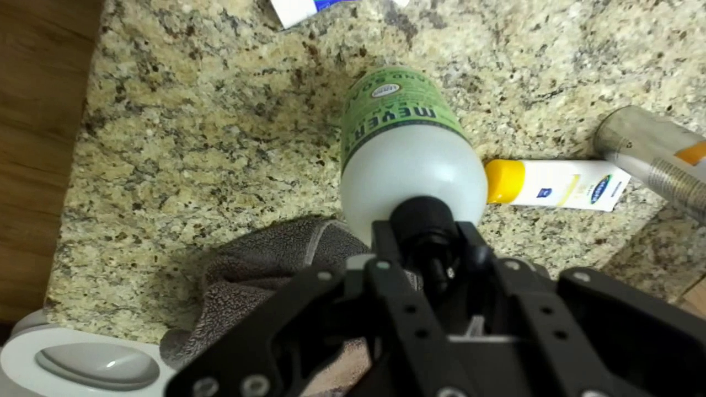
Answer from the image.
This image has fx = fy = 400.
In this image, pixel [25, 162] is behind pixel [608, 255] by roughly 77.0cm.
The actual distance between pixel [155, 213] and pixel [608, 255] is close to 48.8cm.
Pixel [165, 352] lies at roughly 31.8cm from the camera.
The depth at pixel [155, 213] is 36.1cm.
In this photo, of pixel [47, 63] and pixel [235, 89], the one closer to the camera is pixel [235, 89].
Pixel [134, 358] lies at roughly 113.4cm from the camera.
